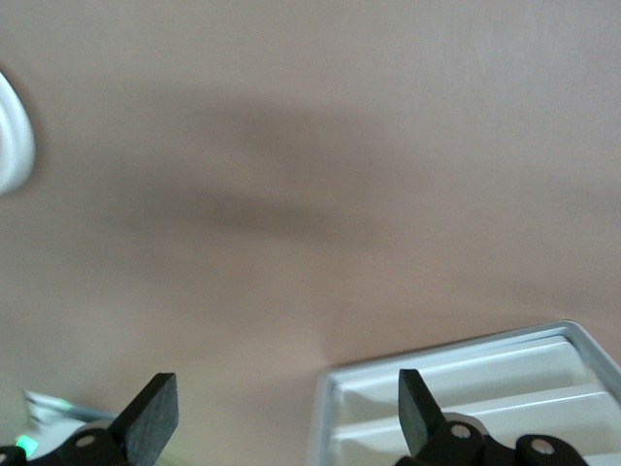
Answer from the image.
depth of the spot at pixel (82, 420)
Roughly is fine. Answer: About 55 centimeters.
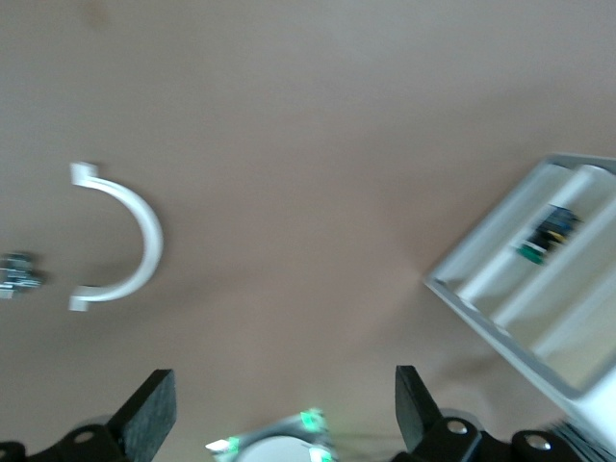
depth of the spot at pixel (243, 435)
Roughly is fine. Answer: About 63 centimeters.
